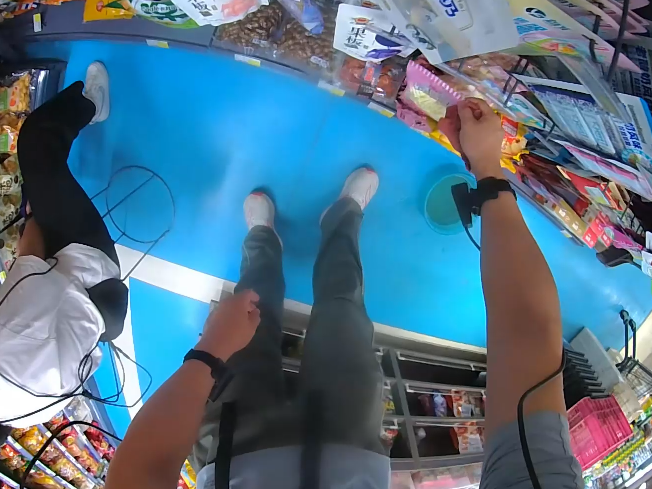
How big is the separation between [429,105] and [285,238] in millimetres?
794

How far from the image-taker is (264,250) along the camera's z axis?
105.5 centimetres

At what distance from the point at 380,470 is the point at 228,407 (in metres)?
0.313

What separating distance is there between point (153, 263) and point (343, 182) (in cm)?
112.2

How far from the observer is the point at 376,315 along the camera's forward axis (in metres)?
1.635

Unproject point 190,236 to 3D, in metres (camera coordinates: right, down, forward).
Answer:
(-0.572, -0.041, 1.206)

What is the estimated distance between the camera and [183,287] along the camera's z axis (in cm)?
131.1

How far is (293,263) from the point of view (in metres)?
1.282

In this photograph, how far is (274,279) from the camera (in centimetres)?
100.7

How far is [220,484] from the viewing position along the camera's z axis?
0.372 m

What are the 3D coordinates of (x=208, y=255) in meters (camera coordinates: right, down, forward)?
(-0.501, 0.041, 1.235)

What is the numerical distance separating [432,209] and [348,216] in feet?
1.209

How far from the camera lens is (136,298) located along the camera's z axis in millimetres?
1366

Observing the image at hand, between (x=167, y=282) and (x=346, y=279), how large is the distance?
995 millimetres

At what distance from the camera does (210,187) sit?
45.42 inches

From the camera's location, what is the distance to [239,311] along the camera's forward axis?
1.735 ft

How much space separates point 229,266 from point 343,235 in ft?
1.770

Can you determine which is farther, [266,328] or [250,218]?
[250,218]

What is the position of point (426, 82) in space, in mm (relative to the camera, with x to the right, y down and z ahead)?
(187, -306, 493)
